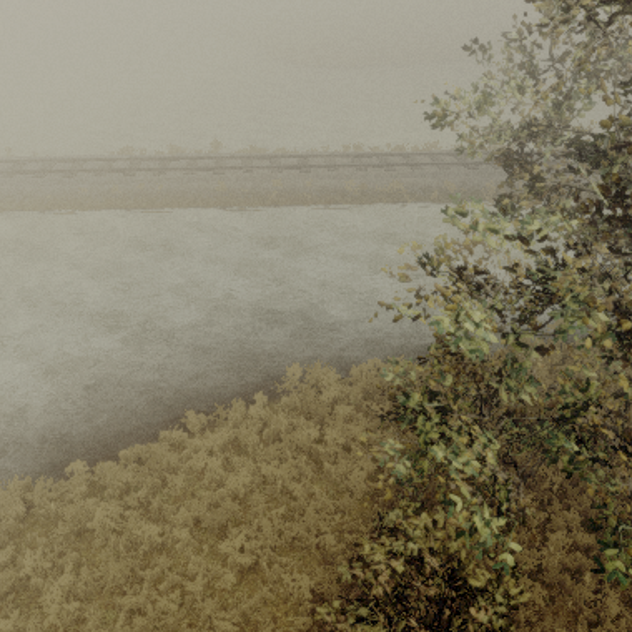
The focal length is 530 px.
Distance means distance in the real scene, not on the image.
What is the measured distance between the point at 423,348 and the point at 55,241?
15072mm

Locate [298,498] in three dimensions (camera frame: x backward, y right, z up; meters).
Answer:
(-11.98, -0.39, -3.74)

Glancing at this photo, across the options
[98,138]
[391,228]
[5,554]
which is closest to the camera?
[5,554]

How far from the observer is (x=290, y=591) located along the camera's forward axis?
33.8ft

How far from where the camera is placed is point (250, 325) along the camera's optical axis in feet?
55.4

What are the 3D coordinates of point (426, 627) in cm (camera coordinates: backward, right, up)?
(-755, 140, -390)

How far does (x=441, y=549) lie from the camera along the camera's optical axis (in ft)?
25.9

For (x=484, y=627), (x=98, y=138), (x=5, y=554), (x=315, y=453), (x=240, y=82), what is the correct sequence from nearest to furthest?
(x=484, y=627) < (x=5, y=554) < (x=315, y=453) < (x=98, y=138) < (x=240, y=82)

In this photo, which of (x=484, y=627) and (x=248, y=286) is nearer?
(x=484, y=627)

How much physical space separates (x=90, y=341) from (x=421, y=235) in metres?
13.5

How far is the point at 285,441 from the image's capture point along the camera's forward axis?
12421mm

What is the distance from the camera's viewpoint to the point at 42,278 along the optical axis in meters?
18.8

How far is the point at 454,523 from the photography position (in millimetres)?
7233

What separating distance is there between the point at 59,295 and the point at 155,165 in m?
10.4

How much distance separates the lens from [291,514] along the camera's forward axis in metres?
11.7

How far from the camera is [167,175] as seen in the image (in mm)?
24719

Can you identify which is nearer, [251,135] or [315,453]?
[315,453]

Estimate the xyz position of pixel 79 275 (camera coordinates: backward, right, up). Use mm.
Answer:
(-19053, -8616, 1574)

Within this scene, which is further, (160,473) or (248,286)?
(248,286)
